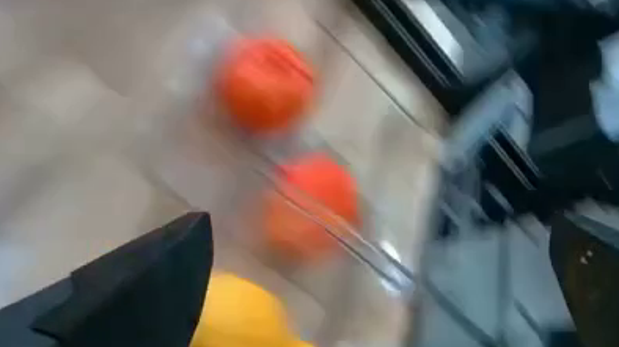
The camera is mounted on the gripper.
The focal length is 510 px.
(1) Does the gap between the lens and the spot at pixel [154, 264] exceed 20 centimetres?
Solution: No
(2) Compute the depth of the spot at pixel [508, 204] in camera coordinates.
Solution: ~76.7 centimetres
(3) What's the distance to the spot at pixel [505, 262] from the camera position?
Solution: ~257.1 centimetres
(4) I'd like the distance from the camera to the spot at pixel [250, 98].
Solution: ~37.3 centimetres
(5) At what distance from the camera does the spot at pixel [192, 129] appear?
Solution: ~38.4 centimetres
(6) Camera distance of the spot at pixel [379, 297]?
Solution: ~46.4 centimetres
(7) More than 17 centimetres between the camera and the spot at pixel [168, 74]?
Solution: Yes
